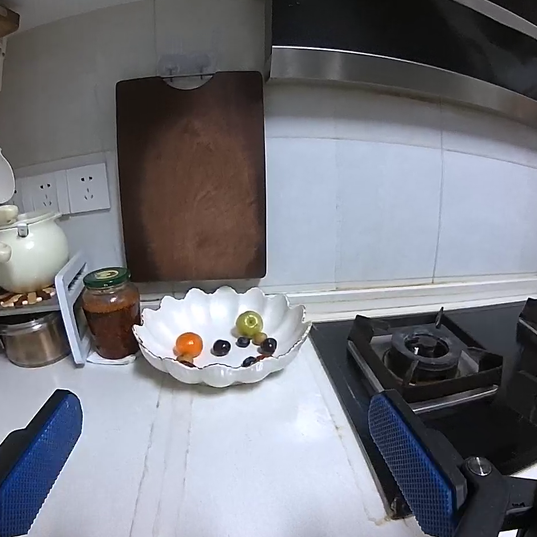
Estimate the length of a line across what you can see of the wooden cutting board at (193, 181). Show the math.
Actual span ≈ 26.8 cm
Opposite edges: (118, 184), (266, 179)
Span in pixels = √((266 − 118)² + (184 − 179)²) = 148 px
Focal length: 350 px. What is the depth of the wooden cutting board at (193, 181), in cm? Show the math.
Distance from the camera = focal length × actual span / span in pixels = 350 × 26.8 / 148 = 63.4 cm
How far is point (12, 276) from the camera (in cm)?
51.1
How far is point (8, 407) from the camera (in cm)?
45.4
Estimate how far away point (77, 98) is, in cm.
55.7
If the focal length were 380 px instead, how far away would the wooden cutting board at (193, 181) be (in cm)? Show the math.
Distance from the camera = focal length × actual span / span in pixels = 380 × 26.8 / 148 = 68.8 cm
